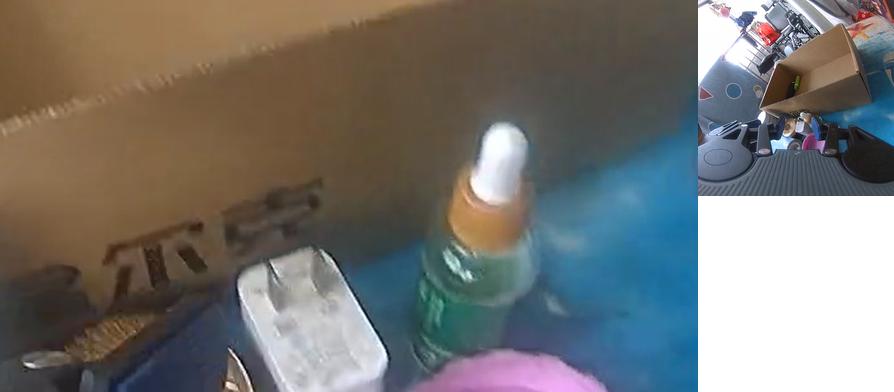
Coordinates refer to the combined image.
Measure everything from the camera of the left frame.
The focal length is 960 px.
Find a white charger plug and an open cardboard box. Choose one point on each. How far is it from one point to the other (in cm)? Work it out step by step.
White charger plug: at (315, 354), depth: about 24.2 cm
Open cardboard box: at (244, 98), depth: about 23.6 cm
Offset in the image plane: about 6.9 cm
Depth offset = 24.2 - 23.6 = 0.6 cm
Total distance = sqrt(offset in the image plane^2 + depth offset^2) = sqrt(6.9^2 + 0.6^2) = 6.9 cm
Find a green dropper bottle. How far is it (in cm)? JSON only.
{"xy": [482, 251], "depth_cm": 25.1}
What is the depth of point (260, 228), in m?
0.273
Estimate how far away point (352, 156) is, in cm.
27.4
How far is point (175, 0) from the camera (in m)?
0.409
